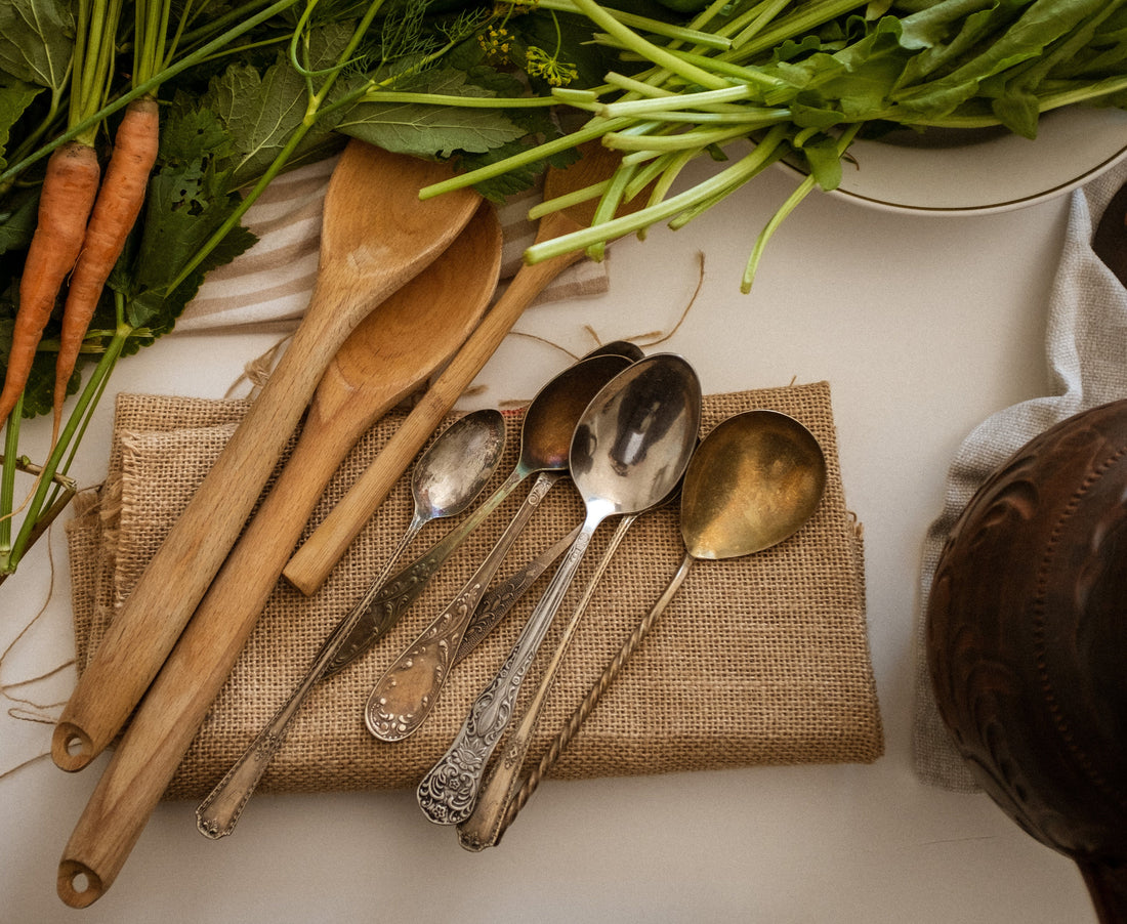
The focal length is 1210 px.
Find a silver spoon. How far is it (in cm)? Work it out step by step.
Pixel: (608, 486)
Edge pixels: (431, 821), (678, 358)
Size in pixels = √((678 − 431)² + (821 − 358)²) = 525 px
Actual size ≈ 19.9 cm
Distance from the camera = focal length × actual size ÷ size in pixels = 1210 × 19.9 ÷ 525 = 45.9 cm
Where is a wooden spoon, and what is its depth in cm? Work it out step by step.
Pixel: (272, 543)
Edge pixels: (64, 898), (486, 205)
Size in pixels = √((486 − 64)² + (898 − 205)²) = 811 px
Actual size ≈ 29.4 cm
Distance from the camera = focal length × actual size ÷ size in pixels = 1210 × 29.4 ÷ 811 = 43.9 cm
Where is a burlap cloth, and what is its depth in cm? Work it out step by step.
Pixel: (660, 710)
Edge pixels: (74, 581), (868, 660)
Size in pixels = √((868 − 74)² + (660 − 581)²) = 798 px
Actual size ≈ 29.8 cm
Distance from the camera = focal length × actual size ÷ size in pixels = 1210 × 29.8 ÷ 798 = 45.2 cm
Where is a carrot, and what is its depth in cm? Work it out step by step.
Pixel: (109, 232)
Edge pixels: (56, 431), (149, 96)
Size in pixels = √((149 − 56)² + (431 − 96)²) = 348 px
Actual size ≈ 12.9 cm
Distance from the camera = focal length × actual size ÷ size in pixels = 1210 × 12.9 ÷ 348 = 44.9 cm
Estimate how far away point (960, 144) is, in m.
0.480
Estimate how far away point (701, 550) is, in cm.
45.5
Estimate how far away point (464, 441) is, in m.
0.457
